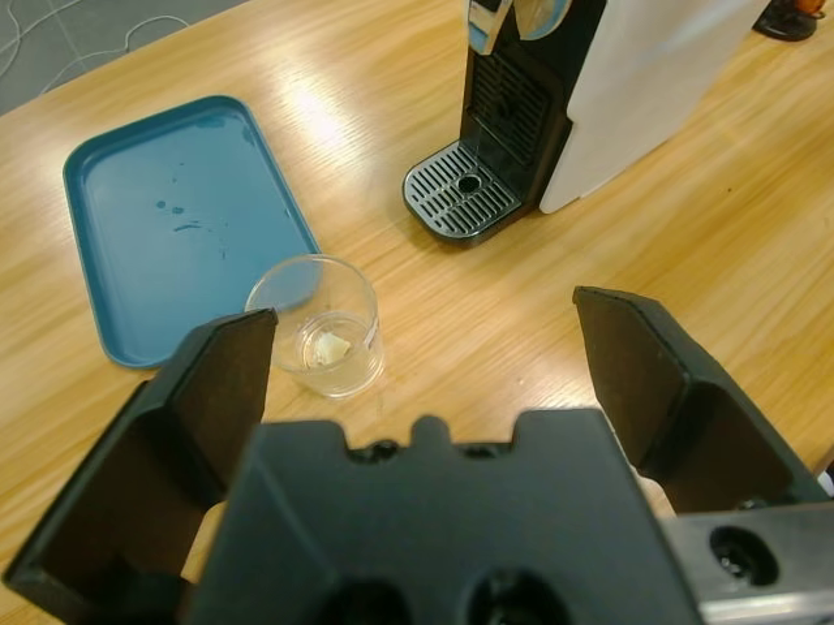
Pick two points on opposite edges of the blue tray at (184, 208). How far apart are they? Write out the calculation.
Physical span ≈ 17.3 cm
Opposite edges: (85, 271), (280, 173)
Apparent span = √((280 - 85)² + (271 - 173)²) = 218 px
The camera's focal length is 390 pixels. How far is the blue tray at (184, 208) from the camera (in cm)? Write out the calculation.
Distance from the camera = focal length × physical span / apparent span = 390 × 17.3 / 218 = 30.9 cm
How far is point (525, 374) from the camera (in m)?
0.290
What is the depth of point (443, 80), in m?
0.391
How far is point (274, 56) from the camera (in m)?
0.398
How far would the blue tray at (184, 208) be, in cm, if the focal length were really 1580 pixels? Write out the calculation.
Distance from the camera = focal length × physical span / apparent span = 1580 × 17.3 / 218 = 125.4 cm
